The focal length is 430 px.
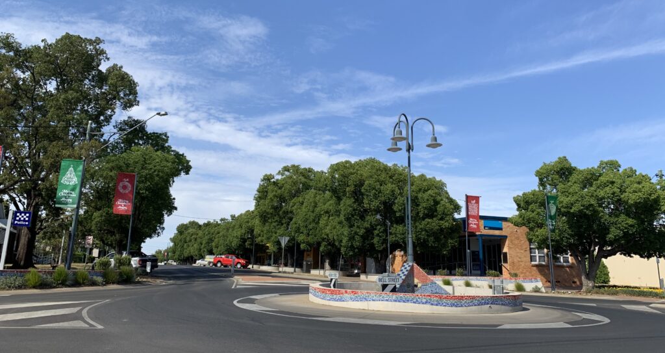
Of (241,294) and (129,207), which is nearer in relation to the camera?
(241,294)

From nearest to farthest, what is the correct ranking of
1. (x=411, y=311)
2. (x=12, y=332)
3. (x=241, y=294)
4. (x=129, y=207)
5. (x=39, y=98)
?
(x=12, y=332) → (x=411, y=311) → (x=241, y=294) → (x=129, y=207) → (x=39, y=98)

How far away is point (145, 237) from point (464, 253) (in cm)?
3184

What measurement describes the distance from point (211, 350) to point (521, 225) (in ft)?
97.8

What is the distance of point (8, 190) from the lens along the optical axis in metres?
33.0

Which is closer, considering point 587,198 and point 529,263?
point 587,198

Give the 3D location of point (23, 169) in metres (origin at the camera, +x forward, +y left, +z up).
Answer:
(32.16, 23.26, 0.54)

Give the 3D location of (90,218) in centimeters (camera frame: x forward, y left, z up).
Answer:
(3578, 2023, -348)

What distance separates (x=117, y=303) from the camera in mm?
14148

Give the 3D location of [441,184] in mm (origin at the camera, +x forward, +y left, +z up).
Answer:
(43875, -11155, -866)

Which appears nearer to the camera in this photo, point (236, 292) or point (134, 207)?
point (236, 292)

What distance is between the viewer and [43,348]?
679cm

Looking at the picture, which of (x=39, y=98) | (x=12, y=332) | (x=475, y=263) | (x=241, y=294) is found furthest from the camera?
(x=475, y=263)

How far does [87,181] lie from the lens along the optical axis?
1300 inches

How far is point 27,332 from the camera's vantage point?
823cm

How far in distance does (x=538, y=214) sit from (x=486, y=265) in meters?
12.5

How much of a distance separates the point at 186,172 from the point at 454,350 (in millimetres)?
38297

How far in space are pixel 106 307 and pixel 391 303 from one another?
29.0 ft

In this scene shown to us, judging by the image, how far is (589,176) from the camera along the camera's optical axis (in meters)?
28.9

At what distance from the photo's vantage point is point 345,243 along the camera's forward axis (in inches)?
1555

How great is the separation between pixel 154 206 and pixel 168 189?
1.80 meters

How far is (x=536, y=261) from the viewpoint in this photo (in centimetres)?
3784

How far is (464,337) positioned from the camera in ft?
30.1
